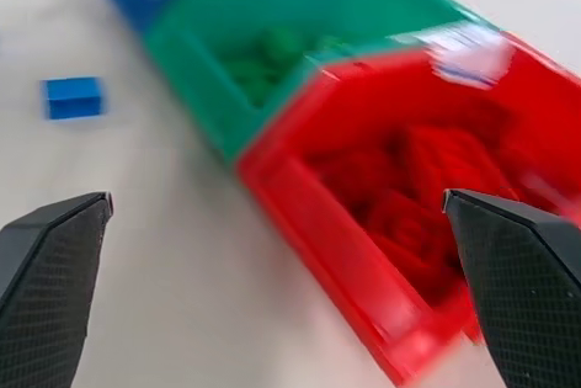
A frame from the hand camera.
Operator: If the green block @ (x=270, y=40) were spun around to face directly toward the small blue brick @ (x=70, y=97), which side of the picture would it be facing, left or right?
A. left B. right
Robot: A
Operator: If the camera were pointing due south, would the small blue brick @ (x=70, y=97) be east or west of the green block @ (x=270, y=40)?
A. west B. east
Robot: B
